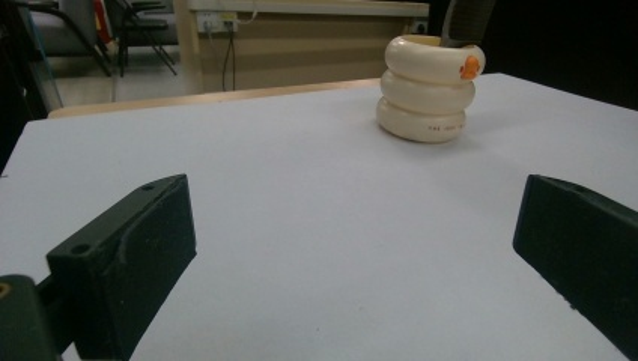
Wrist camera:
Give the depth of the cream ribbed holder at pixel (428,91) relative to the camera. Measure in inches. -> 12.9 inches
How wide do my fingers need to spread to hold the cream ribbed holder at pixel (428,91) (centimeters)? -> 9.7 centimeters
